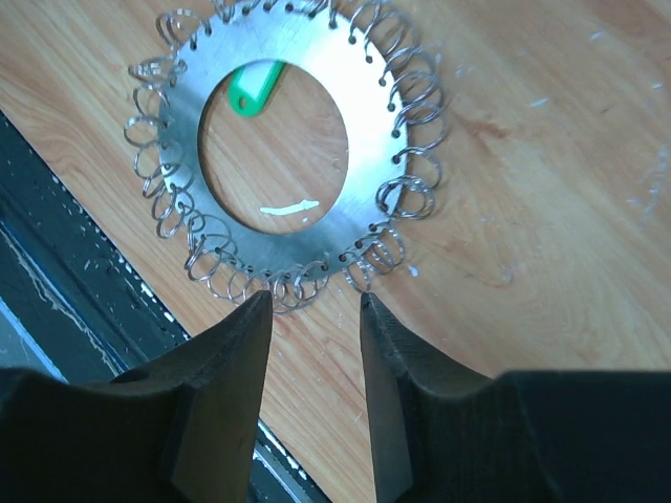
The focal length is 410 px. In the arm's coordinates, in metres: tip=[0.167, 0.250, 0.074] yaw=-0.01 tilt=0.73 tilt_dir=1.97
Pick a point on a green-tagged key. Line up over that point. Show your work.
Green-tagged key: pixel (255, 79)
Going straight down, the gripper lands at: (359, 263)
Error right in the picture ~ -0.054 m
Error up in the picture ~ 0.090 m
Picture right, in the arm's axes = (cos(yaw), sin(yaw)) = (cos(-0.01), sin(-0.01)) = (1.000, -0.010)
Picture up, in the arm's axes = (-sin(yaw), cos(yaw)) = (0.010, 1.000)
Move = error right * picture right + error up * picture up = -0.054 * (1.000, -0.010) + 0.090 * (0.010, 1.000) = (-0.053, 0.091) m
Goal = tip + move = (0.167, 0.250) + (-0.053, 0.091) = (0.114, 0.341) m
Length of the move = sqrt((-0.053)**2 + 0.091**2) = 0.105 m
Already lined up (within 0.02 m)? 0.105 >= 0.02, so no
